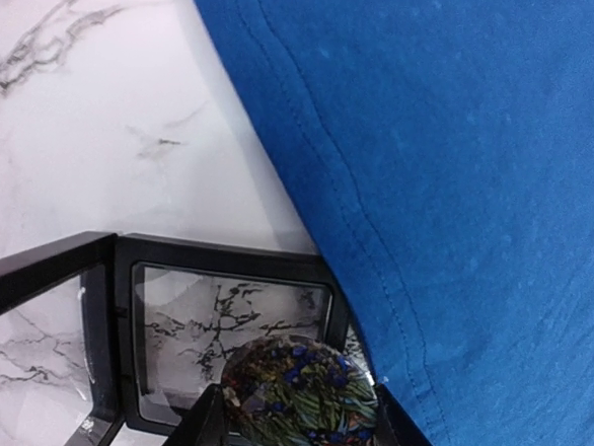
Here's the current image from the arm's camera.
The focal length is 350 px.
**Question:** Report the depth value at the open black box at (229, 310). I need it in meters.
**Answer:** 0.101 meters

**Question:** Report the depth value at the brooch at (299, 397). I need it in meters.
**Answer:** 0.076 meters

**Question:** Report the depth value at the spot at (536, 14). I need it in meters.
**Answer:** 0.091 meters

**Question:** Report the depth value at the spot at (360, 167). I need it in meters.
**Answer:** 0.096 meters

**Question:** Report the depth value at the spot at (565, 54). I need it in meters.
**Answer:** 0.094 meters

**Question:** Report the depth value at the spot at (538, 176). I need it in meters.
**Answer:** 0.100 meters

